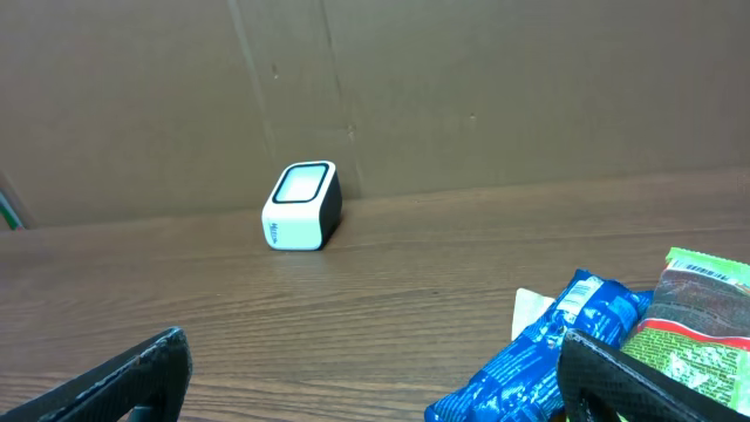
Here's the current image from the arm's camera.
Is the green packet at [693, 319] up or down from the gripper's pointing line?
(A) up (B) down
(B)

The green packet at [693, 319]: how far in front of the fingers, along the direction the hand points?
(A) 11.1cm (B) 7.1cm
(A)

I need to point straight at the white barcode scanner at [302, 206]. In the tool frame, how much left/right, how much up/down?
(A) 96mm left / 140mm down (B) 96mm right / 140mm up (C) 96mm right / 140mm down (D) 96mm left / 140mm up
(A)

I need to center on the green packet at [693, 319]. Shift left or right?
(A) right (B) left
(A)

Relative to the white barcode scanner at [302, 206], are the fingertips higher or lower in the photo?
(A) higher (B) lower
(B)

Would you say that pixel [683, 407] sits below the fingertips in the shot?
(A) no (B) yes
(B)

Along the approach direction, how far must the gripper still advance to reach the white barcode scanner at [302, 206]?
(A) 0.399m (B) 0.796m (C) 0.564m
(A)

